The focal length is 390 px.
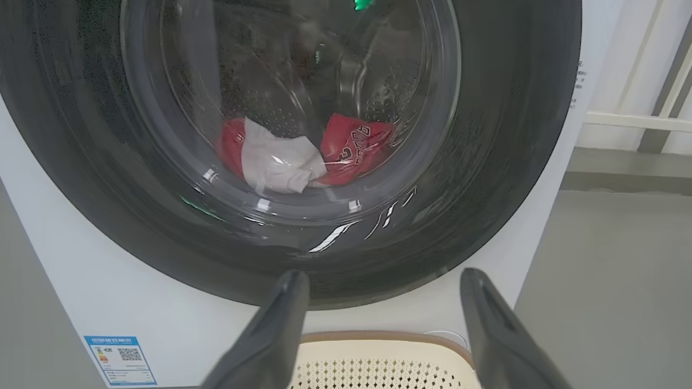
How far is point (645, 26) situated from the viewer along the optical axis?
4.193 ft

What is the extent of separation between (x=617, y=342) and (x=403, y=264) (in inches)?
24.07

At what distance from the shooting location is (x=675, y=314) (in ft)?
2.529

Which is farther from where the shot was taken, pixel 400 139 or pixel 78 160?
pixel 400 139

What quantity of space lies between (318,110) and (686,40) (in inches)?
59.11

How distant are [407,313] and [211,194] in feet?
0.976

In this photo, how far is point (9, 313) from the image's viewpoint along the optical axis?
0.741 m

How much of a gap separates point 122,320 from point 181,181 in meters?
0.232

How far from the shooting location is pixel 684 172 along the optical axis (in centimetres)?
135.7

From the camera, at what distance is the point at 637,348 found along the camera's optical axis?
682mm

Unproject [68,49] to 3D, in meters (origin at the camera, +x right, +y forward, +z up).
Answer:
(-0.232, 0.355, 0.121)

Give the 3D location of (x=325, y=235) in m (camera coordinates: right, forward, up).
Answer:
(-0.021, 0.432, -0.047)

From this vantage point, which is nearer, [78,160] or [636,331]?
[78,160]

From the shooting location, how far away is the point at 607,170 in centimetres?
134.4

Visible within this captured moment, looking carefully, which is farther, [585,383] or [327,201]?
[585,383]

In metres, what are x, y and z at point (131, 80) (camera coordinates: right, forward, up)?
(-0.201, 0.394, 0.105)

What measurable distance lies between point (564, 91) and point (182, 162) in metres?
0.384

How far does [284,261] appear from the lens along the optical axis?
0.425m

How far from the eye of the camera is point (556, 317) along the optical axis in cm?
76.0

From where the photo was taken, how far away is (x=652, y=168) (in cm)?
137.6

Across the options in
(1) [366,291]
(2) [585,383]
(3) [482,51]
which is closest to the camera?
(3) [482,51]

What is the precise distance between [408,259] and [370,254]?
0.141 feet

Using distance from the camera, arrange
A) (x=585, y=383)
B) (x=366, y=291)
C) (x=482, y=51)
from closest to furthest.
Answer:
1. (x=482, y=51)
2. (x=366, y=291)
3. (x=585, y=383)
